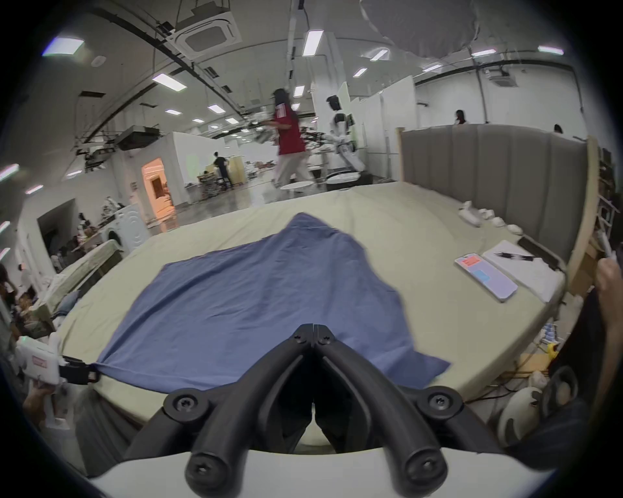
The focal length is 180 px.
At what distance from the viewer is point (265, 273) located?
423mm

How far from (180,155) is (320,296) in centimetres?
804.8

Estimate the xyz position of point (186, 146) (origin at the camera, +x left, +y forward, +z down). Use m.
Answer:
(5.062, 5.591, -4.187)

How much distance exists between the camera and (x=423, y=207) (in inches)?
25.85

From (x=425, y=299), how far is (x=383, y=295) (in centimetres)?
7.9

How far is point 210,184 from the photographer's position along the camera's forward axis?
19.376 ft

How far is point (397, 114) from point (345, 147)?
116.8 centimetres

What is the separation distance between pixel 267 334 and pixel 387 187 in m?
1.054

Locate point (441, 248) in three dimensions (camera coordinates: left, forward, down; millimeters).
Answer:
(-333, 397, -2)

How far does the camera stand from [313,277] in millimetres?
387

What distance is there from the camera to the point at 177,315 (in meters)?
0.321

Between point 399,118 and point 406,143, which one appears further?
point 399,118

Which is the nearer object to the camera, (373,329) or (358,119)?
(373,329)

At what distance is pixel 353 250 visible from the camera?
448 millimetres

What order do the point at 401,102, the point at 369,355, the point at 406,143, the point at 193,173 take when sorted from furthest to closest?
the point at 193,173, the point at 401,102, the point at 406,143, the point at 369,355

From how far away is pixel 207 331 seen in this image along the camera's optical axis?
0.287m

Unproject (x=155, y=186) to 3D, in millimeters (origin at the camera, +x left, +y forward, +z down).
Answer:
(6490, 5618, -2624)

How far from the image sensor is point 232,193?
231.51 inches

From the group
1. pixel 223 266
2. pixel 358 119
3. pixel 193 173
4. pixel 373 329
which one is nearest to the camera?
pixel 373 329

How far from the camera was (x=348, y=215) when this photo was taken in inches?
27.38

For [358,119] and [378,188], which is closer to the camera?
[378,188]

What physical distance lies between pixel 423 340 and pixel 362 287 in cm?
14.7

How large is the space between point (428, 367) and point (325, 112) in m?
6.579
